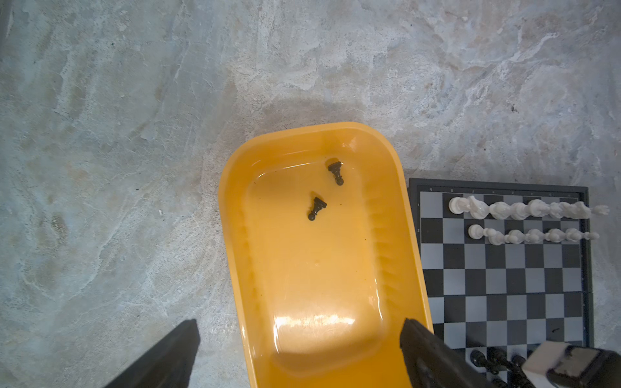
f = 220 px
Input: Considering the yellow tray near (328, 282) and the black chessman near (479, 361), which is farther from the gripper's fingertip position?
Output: the black chessman
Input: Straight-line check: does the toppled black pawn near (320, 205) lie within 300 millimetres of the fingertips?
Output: yes
